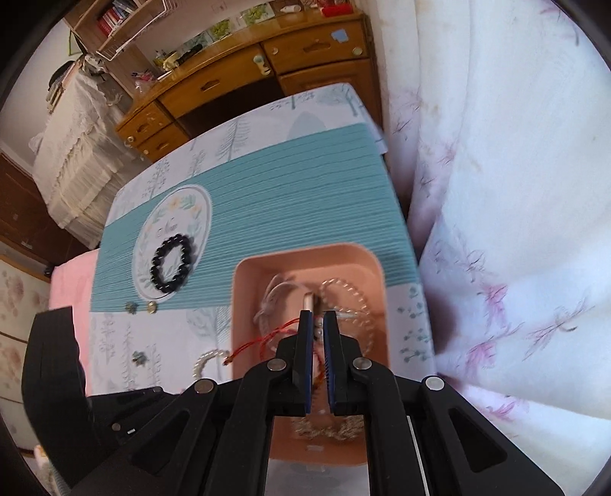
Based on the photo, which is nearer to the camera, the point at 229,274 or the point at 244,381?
the point at 244,381

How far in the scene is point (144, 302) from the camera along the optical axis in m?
0.29

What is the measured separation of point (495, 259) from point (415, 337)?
16.8cm

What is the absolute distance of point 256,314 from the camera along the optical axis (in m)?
0.21

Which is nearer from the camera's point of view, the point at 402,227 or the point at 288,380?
the point at 288,380

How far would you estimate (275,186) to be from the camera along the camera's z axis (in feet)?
0.93

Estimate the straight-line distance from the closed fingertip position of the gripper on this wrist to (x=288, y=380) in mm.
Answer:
54

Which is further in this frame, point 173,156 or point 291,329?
point 173,156

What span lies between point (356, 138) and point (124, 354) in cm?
49.7

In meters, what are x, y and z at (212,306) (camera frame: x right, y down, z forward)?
(-0.121, 0.052, 0.252)

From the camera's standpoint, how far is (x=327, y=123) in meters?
0.30

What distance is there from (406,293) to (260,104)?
3.002ft

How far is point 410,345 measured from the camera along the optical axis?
0.599ft

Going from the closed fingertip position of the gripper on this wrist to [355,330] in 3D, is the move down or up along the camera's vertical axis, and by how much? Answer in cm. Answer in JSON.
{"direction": "down", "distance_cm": 2.4}

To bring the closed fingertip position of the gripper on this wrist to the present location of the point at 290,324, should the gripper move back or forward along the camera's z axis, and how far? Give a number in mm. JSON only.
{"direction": "forward", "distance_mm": 84}

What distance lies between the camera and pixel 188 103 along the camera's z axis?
2.270ft

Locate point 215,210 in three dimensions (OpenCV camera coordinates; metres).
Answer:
(-0.139, -0.071, 0.301)

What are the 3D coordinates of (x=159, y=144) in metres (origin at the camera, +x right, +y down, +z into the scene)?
(-0.779, -0.583, 0.863)

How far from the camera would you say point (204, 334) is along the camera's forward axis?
242 mm

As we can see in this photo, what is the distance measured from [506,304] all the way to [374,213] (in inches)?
9.73

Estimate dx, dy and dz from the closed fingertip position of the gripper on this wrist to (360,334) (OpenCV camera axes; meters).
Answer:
(0.039, 0.028, 0.066)

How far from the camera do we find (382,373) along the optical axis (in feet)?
0.24

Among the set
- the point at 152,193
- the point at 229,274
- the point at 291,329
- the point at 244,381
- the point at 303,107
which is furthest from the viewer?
the point at 152,193

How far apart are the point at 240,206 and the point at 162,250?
14.7cm

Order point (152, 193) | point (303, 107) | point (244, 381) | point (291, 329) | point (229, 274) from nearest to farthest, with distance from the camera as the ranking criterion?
1. point (244, 381)
2. point (291, 329)
3. point (229, 274)
4. point (303, 107)
5. point (152, 193)

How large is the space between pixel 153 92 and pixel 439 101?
110.6 centimetres

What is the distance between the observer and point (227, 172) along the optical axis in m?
0.32
